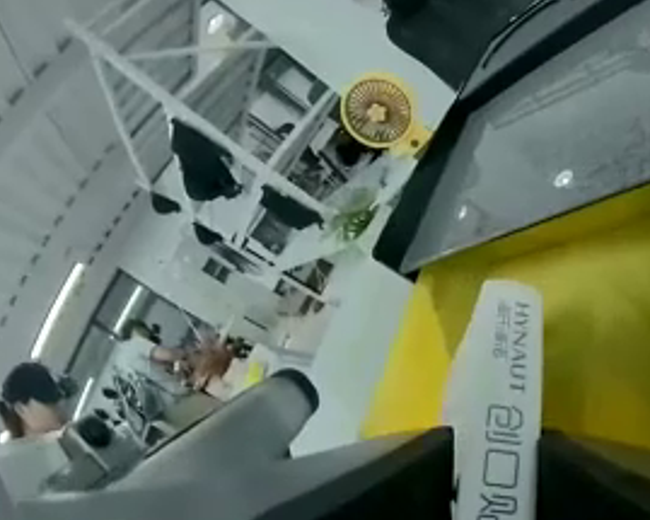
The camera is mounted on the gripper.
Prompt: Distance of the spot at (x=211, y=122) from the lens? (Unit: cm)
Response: 195 cm

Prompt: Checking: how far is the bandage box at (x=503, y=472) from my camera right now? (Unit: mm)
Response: 82 mm

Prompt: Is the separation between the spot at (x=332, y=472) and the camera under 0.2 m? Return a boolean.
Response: true

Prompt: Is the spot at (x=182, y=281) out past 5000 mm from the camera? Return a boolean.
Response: true

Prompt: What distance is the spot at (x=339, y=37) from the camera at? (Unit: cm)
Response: 133 cm

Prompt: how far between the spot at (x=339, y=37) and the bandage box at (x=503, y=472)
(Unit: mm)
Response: 1537 mm

